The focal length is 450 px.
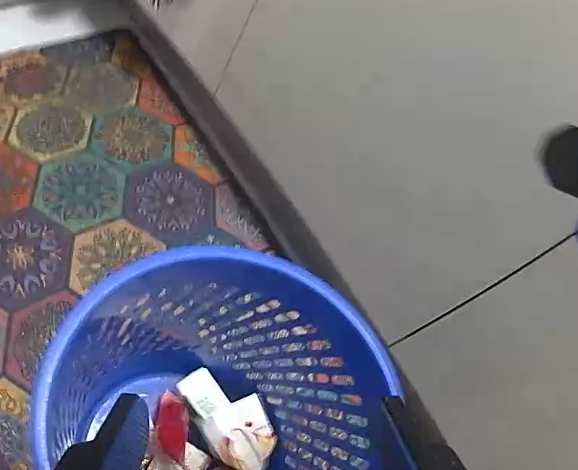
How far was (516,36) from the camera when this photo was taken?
0.30 metres

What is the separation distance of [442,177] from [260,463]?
35.0 centimetres

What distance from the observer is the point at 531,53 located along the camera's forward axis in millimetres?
301

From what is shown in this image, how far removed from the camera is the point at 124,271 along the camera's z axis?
0.27m

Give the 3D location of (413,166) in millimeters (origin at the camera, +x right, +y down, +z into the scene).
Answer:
(125, -69, 430)

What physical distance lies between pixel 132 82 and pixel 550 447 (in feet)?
2.71

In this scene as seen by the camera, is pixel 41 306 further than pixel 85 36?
No

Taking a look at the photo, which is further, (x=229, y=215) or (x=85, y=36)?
(x=85, y=36)

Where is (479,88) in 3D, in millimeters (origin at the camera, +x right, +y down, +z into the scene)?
(167, -131, 350)

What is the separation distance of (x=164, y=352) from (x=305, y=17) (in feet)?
1.30

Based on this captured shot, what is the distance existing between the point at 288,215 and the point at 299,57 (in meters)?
0.21

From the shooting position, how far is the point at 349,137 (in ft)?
1.57

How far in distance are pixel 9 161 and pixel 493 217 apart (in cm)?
61.6

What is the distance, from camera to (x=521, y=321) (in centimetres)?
38.5

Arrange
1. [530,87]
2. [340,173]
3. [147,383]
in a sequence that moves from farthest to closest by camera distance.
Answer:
[340,173], [147,383], [530,87]

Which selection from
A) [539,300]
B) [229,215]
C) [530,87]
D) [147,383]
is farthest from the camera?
[229,215]

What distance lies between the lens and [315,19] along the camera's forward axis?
0.45 metres

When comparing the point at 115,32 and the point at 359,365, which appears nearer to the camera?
the point at 359,365

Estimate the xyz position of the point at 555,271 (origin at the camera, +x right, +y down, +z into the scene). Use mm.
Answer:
(240, 27, 345)

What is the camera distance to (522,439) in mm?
411

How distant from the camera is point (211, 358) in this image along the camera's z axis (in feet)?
1.50

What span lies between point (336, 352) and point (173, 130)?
0.49 metres

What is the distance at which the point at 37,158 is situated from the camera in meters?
0.56
